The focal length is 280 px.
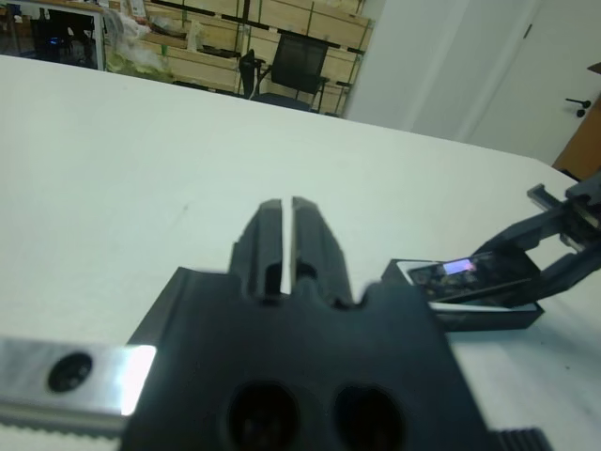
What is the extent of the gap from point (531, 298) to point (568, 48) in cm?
260.6

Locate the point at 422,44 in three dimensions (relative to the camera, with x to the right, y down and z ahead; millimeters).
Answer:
(1139, -1506, 2274)

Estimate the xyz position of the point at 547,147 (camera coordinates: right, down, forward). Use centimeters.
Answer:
(177.3, -53.7, 182.6)

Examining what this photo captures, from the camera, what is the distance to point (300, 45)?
2.18 metres

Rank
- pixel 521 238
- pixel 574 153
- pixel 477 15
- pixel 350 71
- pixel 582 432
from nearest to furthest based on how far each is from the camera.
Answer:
pixel 582 432 < pixel 521 238 < pixel 574 153 < pixel 477 15 < pixel 350 71

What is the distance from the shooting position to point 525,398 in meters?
0.16

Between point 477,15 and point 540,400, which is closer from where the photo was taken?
point 540,400

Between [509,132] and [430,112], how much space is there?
62.8 cm

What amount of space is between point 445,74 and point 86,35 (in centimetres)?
286.5

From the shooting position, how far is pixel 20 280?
6.22 inches

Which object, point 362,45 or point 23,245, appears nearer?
point 23,245

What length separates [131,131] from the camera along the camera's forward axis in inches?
16.09

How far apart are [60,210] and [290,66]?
2.40 meters

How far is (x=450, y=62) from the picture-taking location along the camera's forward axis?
7.395ft

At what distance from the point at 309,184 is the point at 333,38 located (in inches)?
107.70

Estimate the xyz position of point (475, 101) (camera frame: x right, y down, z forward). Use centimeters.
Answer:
(168.7, -110.1, 242.6)

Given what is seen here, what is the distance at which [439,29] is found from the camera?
2.20 m

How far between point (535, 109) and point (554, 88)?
0.17 m

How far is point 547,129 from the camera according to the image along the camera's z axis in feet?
6.07

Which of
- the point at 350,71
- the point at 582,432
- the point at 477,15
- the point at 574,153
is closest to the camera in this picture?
the point at 582,432

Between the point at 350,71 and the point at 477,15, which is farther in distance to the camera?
the point at 350,71

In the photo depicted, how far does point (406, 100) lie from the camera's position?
8.137 ft

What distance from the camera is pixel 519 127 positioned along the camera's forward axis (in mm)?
2062
